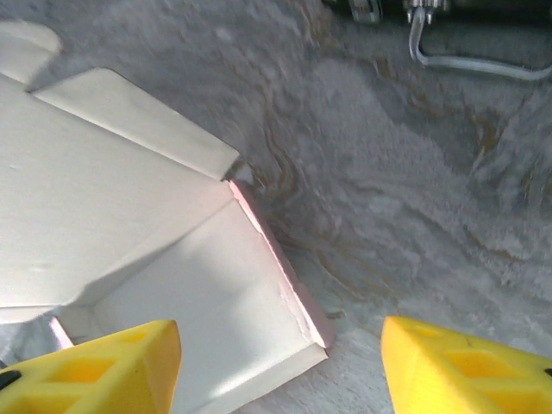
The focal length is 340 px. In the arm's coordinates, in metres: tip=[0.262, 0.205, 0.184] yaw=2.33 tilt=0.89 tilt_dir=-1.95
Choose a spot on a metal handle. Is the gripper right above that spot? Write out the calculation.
Metal handle: pixel (423, 15)
Going straight down, the gripper lands at: (389, 328)
Error right in the image ≈ 0.058 m
Error up in the image ≈ 0.217 m
Image right, in the arm's axes = (cos(yaw), sin(yaw)) = (cos(2.33), sin(2.33)) = (-0.688, 0.725)
Image up, in the arm's axes = (-sin(yaw), cos(yaw)) = (-0.725, -0.688)
Move = error right · image right + error up · image up = 0.058 · (-0.688, 0.725) + 0.217 · (-0.725, -0.688) = (-0.197, -0.107) m
New position = tip + move = (0.262, 0.205) + (-0.197, -0.107) = (0.065, 0.098) m
Distance to move = √((-0.197)² + (-0.107)²) = 0.224 m
Lined up (within 0.02 m)? 0.224 ≥ 0.02, so no
